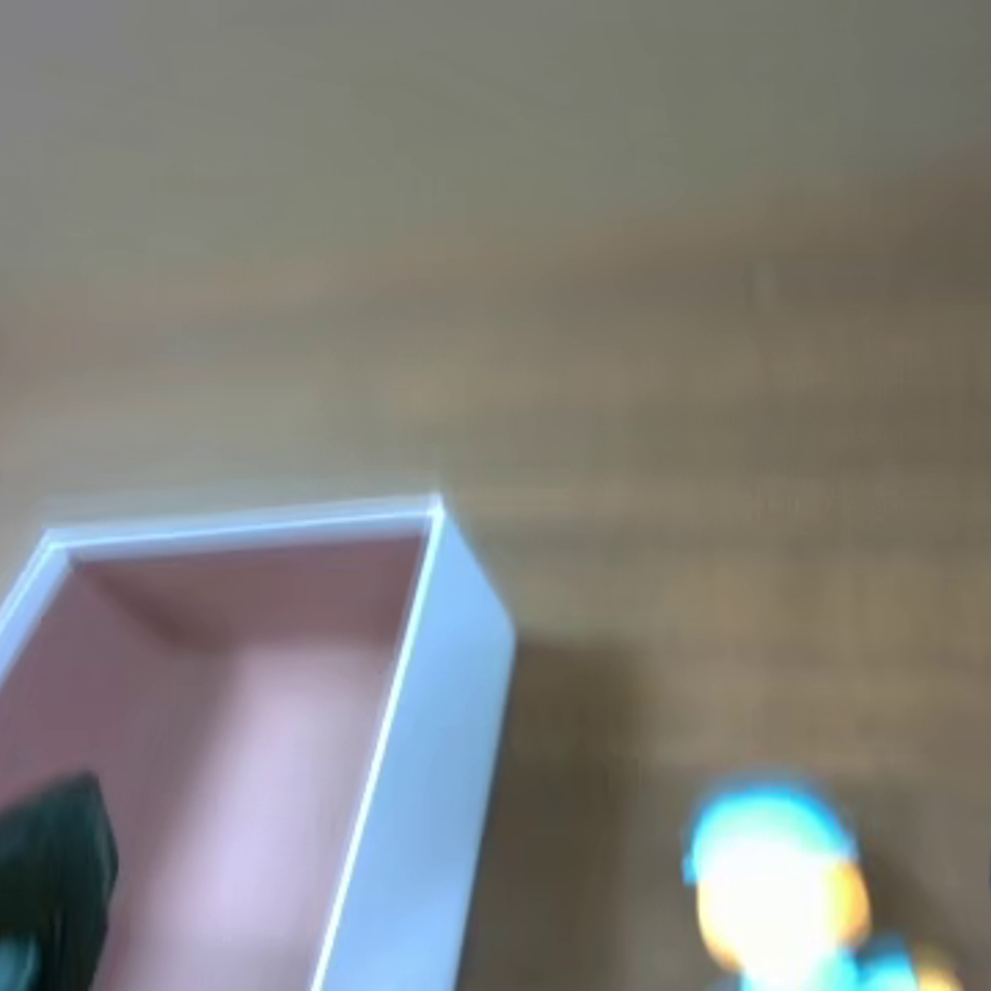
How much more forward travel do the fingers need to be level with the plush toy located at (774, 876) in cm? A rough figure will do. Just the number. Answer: 12
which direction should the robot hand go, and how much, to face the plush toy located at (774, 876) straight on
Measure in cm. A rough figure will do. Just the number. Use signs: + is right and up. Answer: +6, -14
